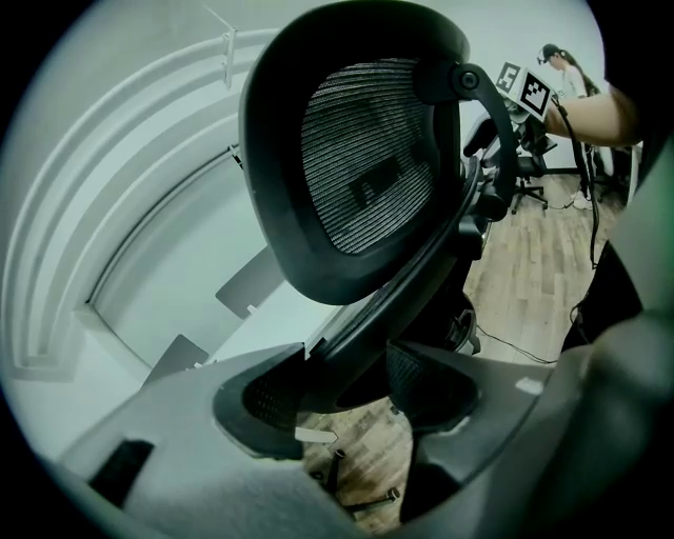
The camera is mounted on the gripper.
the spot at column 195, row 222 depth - 842 mm
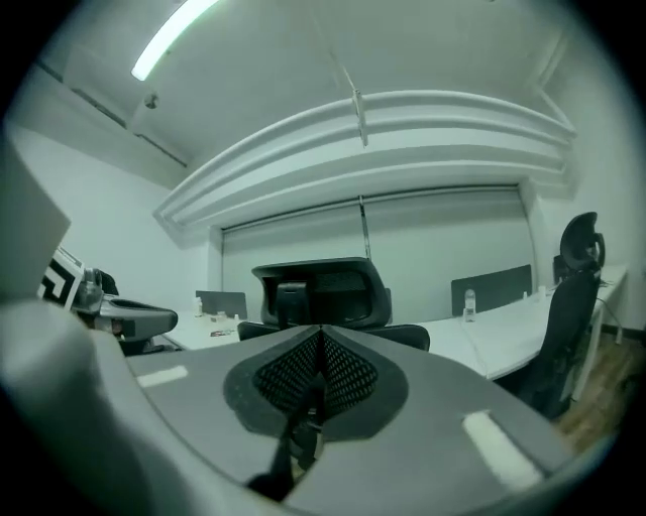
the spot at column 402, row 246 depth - 1125 mm
